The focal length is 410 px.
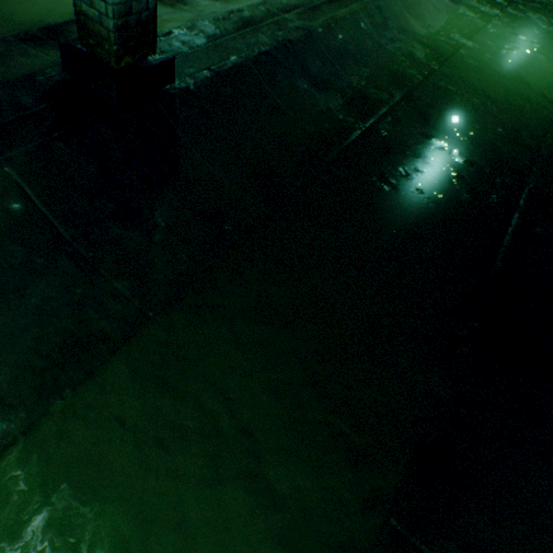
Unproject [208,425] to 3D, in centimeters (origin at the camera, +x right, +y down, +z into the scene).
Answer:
(-38, 81, 235)

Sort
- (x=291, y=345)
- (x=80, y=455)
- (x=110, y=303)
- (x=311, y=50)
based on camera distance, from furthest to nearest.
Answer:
(x=311, y=50) → (x=291, y=345) → (x=110, y=303) → (x=80, y=455)

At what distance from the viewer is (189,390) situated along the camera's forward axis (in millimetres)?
2435

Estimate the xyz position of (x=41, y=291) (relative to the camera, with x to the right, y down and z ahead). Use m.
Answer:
(-1.39, 0.07, 2.35)

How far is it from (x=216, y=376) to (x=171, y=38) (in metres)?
3.26

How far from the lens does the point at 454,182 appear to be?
423 cm

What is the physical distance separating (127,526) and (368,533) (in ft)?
3.95

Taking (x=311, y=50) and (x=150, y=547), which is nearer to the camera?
(x=150, y=547)

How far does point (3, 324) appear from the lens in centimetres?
221

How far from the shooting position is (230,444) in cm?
233

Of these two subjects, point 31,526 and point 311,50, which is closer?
point 31,526

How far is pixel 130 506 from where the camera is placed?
207 cm

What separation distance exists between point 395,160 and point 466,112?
183cm

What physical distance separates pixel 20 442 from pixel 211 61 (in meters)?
3.35

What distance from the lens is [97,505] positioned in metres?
2.04

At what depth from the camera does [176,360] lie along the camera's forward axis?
2.51 metres

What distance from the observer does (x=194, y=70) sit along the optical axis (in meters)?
3.51

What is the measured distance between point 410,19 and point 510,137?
265 cm

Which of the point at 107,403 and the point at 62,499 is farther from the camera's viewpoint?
the point at 107,403

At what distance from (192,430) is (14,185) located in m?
1.83

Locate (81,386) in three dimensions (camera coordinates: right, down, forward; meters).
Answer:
(-1.07, 0.58, 2.25)

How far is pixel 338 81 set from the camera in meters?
4.55

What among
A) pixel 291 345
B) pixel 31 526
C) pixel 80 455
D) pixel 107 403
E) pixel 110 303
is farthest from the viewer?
pixel 291 345
